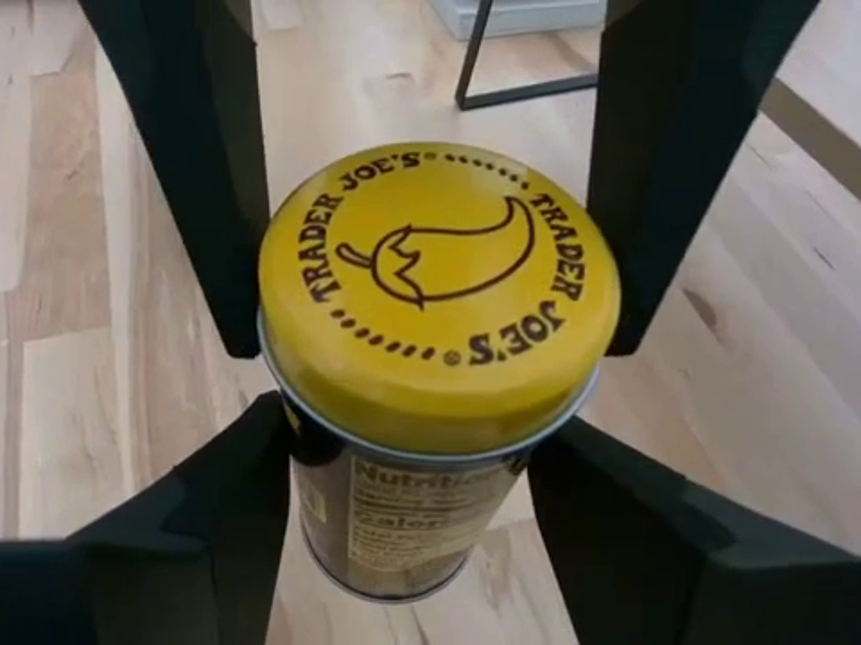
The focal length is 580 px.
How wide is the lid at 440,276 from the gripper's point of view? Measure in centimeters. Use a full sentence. Edge to edge, the lid at 440,276 spans 4.5 centimetres.
